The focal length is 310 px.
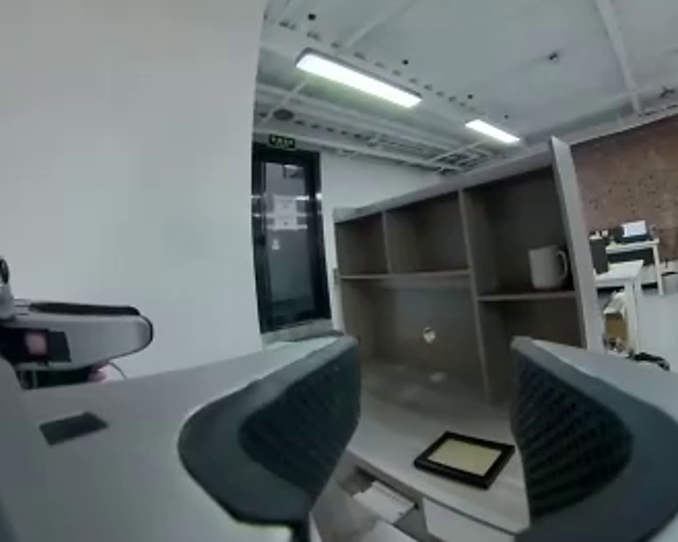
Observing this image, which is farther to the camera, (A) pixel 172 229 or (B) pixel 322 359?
(A) pixel 172 229

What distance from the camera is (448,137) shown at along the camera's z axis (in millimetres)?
3915

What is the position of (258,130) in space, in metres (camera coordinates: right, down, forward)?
(-1.029, -1.608, 3.555)

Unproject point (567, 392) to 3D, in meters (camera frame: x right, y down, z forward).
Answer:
(0.051, 0.033, 0.062)

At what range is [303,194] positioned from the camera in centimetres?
428.4

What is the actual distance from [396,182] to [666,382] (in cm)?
523.3

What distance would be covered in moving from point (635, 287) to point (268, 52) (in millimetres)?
3445

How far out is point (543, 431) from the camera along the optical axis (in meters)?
0.073

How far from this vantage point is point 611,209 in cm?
325.1

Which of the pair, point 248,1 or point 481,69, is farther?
point 481,69

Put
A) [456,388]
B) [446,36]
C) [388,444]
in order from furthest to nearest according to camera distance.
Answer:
1. [446,36]
2. [456,388]
3. [388,444]

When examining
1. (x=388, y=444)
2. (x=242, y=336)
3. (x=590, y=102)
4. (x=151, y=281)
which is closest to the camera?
(x=388, y=444)

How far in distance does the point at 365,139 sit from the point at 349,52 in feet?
6.468

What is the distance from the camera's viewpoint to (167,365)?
1070mm

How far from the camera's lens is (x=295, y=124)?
375.5cm

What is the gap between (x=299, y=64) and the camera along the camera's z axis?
1.860 meters

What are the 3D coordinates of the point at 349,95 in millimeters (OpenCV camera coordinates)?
(31, -1852, 3020)

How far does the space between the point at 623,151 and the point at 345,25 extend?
414.0 cm

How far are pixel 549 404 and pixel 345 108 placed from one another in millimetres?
3628

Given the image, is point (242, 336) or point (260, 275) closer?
point (242, 336)

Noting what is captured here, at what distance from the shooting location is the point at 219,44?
109.2cm

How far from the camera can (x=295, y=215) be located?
423.9 cm

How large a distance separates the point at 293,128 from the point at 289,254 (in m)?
1.614
